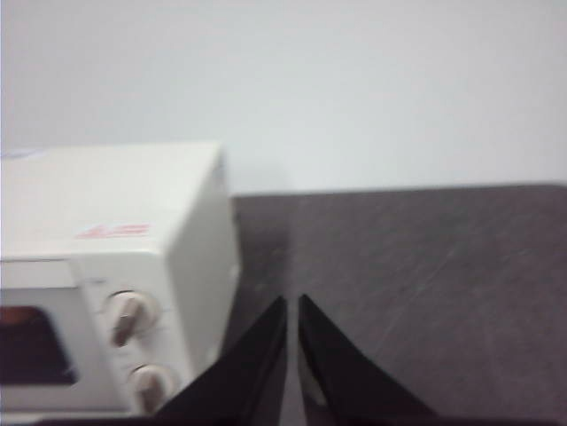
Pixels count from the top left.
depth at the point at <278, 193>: 78 centimeters
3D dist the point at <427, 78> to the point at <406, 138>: 10 centimeters
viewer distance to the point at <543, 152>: 72 centimeters
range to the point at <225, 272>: 42 centimeters
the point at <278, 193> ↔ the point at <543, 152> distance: 49 centimeters
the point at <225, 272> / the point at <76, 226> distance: 16 centimeters
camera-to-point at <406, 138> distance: 72 centimeters
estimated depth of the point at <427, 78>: 67 centimeters
